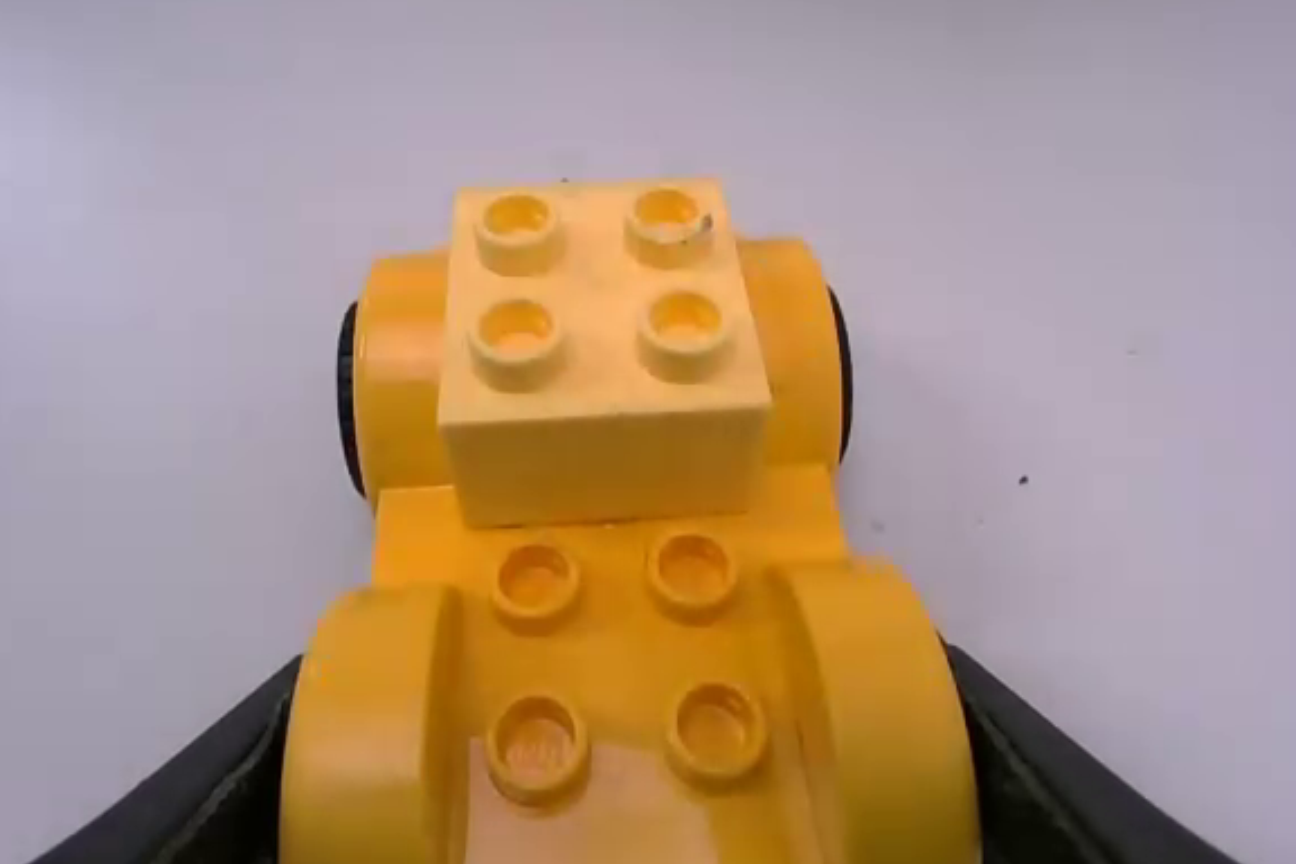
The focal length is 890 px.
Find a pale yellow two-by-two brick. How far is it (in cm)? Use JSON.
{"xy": [606, 392], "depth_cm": 8.2}
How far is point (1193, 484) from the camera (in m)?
0.124
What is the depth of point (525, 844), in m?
0.074
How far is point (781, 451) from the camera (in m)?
0.098
